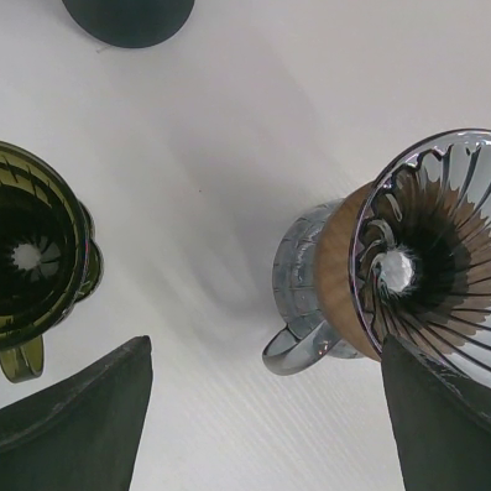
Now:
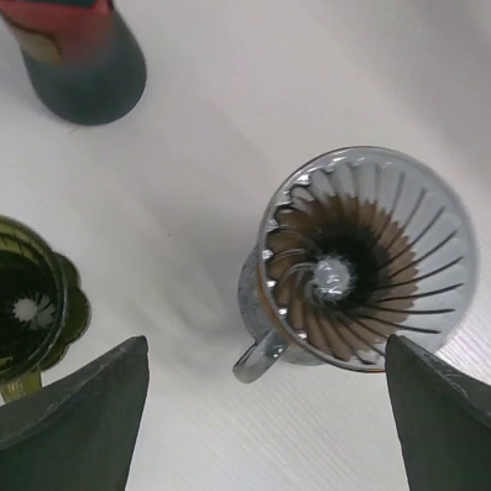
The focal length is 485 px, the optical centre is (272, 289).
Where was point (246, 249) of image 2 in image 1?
[288, 220]
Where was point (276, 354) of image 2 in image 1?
[322, 350]
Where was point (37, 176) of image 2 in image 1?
[53, 99]
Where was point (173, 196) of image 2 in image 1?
[210, 146]
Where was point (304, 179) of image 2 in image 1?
[414, 161]
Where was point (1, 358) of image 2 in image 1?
[0, 316]
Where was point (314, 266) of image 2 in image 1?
[382, 258]
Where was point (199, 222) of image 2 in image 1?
[237, 180]
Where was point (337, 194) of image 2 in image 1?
[438, 181]
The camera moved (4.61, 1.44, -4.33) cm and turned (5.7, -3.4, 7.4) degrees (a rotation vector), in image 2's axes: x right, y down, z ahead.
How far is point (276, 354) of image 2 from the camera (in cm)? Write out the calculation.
In image 1: (322, 350)
Lens distortion: small
Corrected for the turn = (322, 350) rotated by (-5.7, 3.4, -7.4) degrees = (363, 391)
Disparity in x = 363 - 276 = 87 px
Pixels from centre = 363 - 272 = 91 px
Depth = (focal length · move right - pixels from centre · move ahead) / disparity = (485 · 4.61 - 91 · (-4.33)) / 87 = (2235.85 - (-394.03)) / 87 = 2629.88 / 87 = 30.2 cm
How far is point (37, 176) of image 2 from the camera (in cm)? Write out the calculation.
In image 1: (53, 99)
Lens distortion: small
Corrected for the turn = (53, 99) rotated by (-5.7, 3.4, -7.4) degrees = (74, 183)
Disparity in x = 74 - 37 = 37 px
Pixels from centre = 74 - 272 = -198 px
Depth = (focal length · move right - pixels from centre · move ahead) / disparity = (485 · 4.61 - (-198) · (-4.33)) / 37 = (2235.85 - 857.34) / 37 = 1378.51 / 37 = 37.3 cm
